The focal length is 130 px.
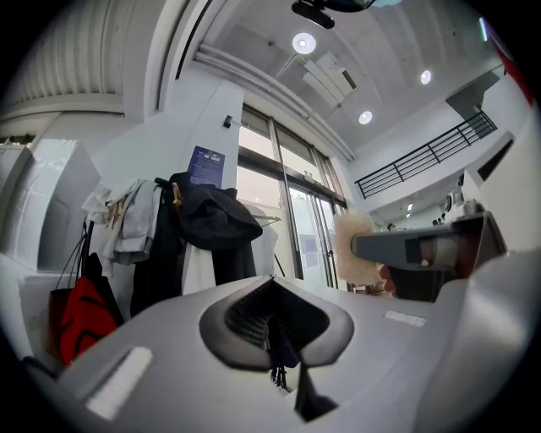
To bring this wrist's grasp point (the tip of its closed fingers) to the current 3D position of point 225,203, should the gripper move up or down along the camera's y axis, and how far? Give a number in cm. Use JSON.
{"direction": "up", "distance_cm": 10.1}

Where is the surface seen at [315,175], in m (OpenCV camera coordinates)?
(1.270, -1.064, 3.309)

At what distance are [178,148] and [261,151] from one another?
162.3cm

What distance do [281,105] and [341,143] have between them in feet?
9.41

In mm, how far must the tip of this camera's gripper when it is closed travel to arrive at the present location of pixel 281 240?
1631

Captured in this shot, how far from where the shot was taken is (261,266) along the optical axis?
29.50 inches

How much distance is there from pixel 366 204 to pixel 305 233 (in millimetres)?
3886

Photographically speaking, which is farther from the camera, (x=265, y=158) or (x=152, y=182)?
(x=265, y=158)

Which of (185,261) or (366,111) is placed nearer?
(185,261)

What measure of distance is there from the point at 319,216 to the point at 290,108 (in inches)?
121.45

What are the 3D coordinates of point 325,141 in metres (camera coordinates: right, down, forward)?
(2.002, -2.620, 4.022)

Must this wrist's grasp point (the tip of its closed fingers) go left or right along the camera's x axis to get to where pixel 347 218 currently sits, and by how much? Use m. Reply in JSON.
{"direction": "right", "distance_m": 0.084}

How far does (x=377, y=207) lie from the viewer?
12.807 ft

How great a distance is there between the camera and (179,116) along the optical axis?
40.11 inches

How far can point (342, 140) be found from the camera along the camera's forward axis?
411.1 cm

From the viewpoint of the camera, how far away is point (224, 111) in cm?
145.9

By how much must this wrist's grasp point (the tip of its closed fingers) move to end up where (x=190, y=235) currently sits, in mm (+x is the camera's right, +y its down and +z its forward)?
(-293, 24, 303)

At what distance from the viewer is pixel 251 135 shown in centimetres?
230.5

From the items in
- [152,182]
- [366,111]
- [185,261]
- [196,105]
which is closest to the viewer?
[185,261]

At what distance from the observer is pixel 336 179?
420.0cm

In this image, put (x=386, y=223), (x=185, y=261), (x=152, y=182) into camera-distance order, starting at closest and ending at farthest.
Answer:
(x=185, y=261)
(x=152, y=182)
(x=386, y=223)

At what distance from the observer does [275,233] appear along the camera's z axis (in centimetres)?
89.7

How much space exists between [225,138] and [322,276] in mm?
2508

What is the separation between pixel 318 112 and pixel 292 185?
10.655ft

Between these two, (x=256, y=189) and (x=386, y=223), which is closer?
(x=256, y=189)

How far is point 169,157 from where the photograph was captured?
0.84 metres

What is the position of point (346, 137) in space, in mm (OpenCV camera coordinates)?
(3181, -3189, 4347)
